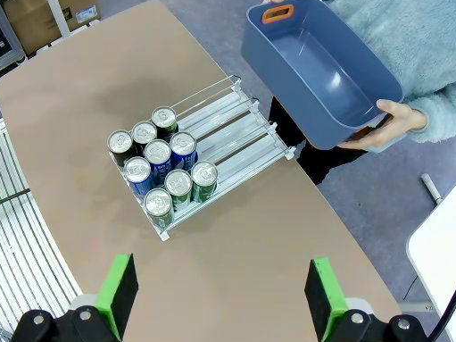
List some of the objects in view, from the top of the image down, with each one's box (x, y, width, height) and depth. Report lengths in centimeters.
white can rack: [150, 76, 145, 165]; 78.8 cm
black soda can: [132, 121, 25, 35]; 63.7 cm
black soda can: [107, 129, 30, 39]; 62.4 cm
blue soda can: [170, 132, 26, 39]; 61.7 cm
blue soda can: [144, 139, 28, 45]; 60.7 cm
blue soda can: [123, 157, 31, 42]; 59.1 cm
green soda can: [191, 162, 27, 41]; 60.3 cm
green soda can: [164, 170, 29, 41]; 59.1 cm
green soda can: [144, 188, 30, 41]; 57.5 cm

